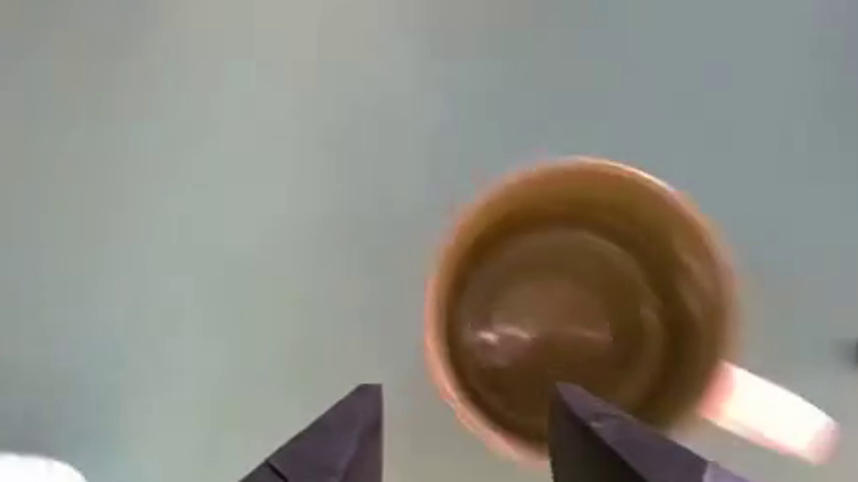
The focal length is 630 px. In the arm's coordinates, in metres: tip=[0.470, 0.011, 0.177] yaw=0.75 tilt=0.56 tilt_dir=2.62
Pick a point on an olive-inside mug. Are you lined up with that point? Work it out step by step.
Olive-inside mug: pixel (581, 297)
Where the gripper would land: (511, 425)
Error right in the image ≈ 0.024 m
Error up in the image ≈ 0.045 m
Image right, in the arm's axes = (cos(yaw), sin(yaw)) = (cos(0.75), sin(0.75)) = (0.732, 0.682)
Image up, in the arm's axes = (-sin(yaw), cos(yaw)) = (-0.682, 0.732)
Move = error right × image right + error up × image up = 0.024 × (0.732, 0.682) + 0.045 × (-0.682, 0.732) = (-0.013, 0.049) m
New position = tip + move = (0.470, 0.011) + (-0.013, 0.049) = (0.457, 0.060) m
Length of the move = √((-0.013)² + 0.049²) = 0.051 m
Lined up (within 0.02 m)? 0.051 ≥ 0.02, so no
